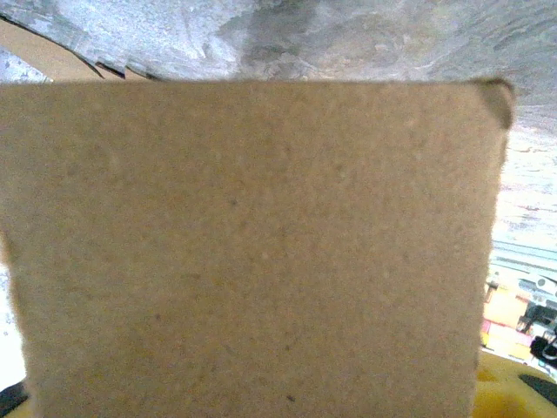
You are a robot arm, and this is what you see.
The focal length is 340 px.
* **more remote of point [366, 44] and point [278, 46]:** point [278, 46]
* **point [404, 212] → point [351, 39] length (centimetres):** 9.4
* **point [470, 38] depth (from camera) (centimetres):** 9.5
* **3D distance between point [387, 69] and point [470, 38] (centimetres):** 3.7
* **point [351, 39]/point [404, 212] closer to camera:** point [404, 212]
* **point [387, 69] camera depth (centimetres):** 12.9
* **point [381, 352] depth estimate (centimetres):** 5.3
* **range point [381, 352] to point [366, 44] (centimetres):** 10.6
